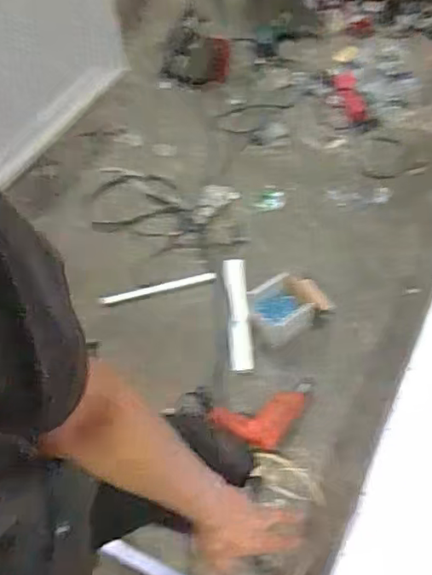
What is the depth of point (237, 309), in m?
1.506
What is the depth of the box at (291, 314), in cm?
153.2
